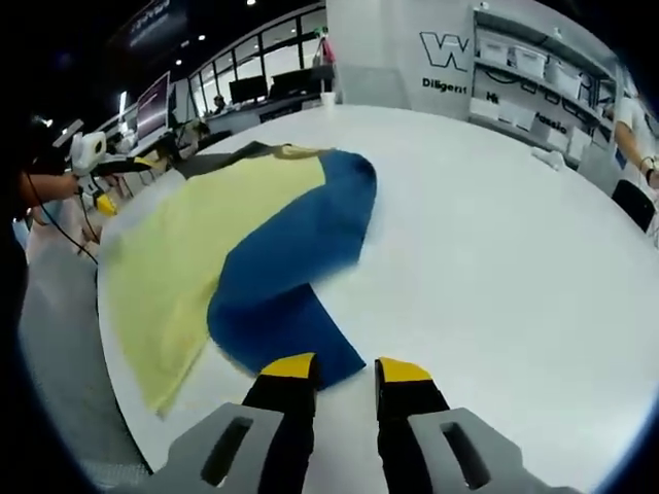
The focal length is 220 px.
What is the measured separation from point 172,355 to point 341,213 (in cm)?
19.3

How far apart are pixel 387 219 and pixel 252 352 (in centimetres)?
17.3

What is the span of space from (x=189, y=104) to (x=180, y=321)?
6.90 meters

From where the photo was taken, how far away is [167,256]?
0.659 feet

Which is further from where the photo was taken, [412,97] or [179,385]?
[412,97]

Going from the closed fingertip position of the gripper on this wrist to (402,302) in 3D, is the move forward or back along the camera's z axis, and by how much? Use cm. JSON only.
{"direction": "forward", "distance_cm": 2.3}

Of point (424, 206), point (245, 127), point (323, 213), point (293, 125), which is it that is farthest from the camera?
point (245, 127)

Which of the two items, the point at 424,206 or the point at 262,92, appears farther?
the point at 262,92

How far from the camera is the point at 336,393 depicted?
4.32 inches

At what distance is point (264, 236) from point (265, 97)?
10.643ft

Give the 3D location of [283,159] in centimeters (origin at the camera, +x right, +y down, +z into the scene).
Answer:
(-10.6, -18.1, 35.9)

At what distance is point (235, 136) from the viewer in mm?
631

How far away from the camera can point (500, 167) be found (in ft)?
1.09

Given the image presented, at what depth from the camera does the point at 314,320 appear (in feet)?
0.47

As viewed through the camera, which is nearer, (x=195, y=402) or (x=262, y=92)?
(x=195, y=402)

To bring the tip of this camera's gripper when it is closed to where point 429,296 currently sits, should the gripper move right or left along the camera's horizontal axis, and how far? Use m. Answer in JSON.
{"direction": "right", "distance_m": 0.054}

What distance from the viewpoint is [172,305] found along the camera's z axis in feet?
0.50

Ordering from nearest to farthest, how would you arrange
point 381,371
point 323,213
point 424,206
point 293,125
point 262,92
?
point 381,371 < point 323,213 < point 424,206 < point 293,125 < point 262,92

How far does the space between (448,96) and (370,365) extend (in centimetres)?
268.1

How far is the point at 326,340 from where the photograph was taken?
13.2 cm

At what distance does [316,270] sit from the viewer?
0.543 ft

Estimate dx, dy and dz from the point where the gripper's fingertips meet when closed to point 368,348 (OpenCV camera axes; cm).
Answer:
(0.6, 0.2, 0.1)

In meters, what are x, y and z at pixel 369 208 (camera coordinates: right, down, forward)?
(0.026, -0.047, 0.202)

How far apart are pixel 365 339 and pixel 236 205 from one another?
0.765 feet

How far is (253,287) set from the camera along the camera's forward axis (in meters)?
0.14

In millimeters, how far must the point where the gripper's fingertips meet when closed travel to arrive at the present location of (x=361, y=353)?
5

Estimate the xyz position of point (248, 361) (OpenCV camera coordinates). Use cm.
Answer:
(-5.9, 6.6, 11.8)
